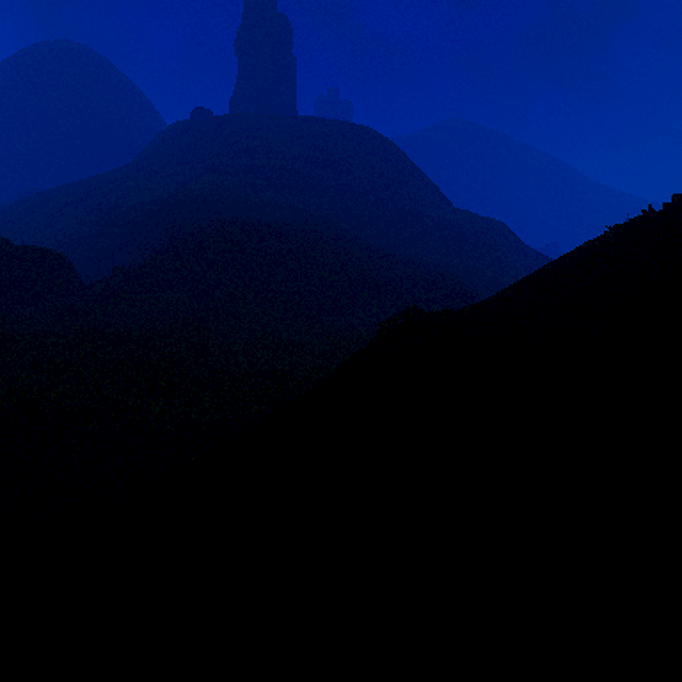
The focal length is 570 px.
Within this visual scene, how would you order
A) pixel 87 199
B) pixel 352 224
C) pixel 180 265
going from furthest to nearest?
pixel 87 199, pixel 352 224, pixel 180 265

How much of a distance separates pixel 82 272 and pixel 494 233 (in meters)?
46.2

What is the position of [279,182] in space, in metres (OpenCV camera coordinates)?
(-6.96, -18.03, 64.38)

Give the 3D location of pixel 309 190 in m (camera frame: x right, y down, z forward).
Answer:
(-3.55, -17.12, 64.92)

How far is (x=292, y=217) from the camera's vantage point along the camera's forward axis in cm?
5245

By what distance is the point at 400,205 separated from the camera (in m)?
68.4

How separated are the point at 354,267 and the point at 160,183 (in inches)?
1450

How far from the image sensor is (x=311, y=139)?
77605 mm

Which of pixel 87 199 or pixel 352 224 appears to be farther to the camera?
pixel 87 199

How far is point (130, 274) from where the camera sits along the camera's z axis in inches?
1388

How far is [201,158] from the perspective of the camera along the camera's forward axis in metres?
75.2

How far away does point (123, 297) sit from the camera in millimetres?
32631

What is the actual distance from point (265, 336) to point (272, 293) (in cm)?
946

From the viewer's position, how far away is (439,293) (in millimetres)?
44913

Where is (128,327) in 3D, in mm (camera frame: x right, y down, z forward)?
(-9314, -567, 24560)

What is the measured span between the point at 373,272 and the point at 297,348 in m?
19.9

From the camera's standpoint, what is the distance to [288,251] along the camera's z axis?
4159cm

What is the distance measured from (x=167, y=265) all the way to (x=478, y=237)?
40593 millimetres

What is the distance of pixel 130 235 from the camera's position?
52.5 metres

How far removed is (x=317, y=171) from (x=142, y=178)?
22341 millimetres

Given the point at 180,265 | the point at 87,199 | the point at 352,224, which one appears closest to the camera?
the point at 180,265

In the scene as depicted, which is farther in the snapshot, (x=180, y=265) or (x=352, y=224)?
(x=352, y=224)
